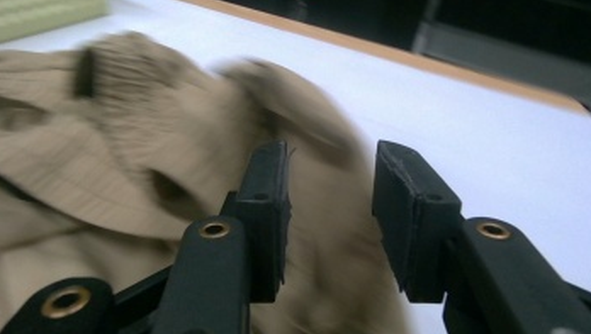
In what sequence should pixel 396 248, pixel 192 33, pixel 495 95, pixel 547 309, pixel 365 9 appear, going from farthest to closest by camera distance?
pixel 365 9 > pixel 192 33 > pixel 495 95 > pixel 396 248 > pixel 547 309

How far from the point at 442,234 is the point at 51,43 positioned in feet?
1.54

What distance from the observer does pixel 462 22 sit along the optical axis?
5.004ft

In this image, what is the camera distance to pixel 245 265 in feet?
0.20

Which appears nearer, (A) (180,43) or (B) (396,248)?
(B) (396,248)

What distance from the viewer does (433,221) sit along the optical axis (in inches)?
2.85

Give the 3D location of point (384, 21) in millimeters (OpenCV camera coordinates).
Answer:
(396, -650, 1620)

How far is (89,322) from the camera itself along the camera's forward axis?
53 mm

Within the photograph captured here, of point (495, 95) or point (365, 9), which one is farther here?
point (365, 9)

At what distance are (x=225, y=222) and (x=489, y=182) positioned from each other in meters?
0.28

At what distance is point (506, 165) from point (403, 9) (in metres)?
1.46

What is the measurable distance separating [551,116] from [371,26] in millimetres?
1402

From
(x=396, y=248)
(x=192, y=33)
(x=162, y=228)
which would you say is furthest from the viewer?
(x=192, y=33)

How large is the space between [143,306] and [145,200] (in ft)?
0.42

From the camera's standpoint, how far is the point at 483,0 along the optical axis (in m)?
1.45

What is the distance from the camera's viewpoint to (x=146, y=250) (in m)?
0.19

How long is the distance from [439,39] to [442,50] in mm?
47

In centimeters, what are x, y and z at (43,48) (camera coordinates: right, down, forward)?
(-26.9, -12.7, 39.4)

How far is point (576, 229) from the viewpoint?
26.0cm

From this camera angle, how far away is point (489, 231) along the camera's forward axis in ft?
0.23

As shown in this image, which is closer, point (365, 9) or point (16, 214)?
point (16, 214)

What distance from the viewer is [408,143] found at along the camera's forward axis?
32.4cm

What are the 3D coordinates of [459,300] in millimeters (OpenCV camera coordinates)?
(31, 26, 70)
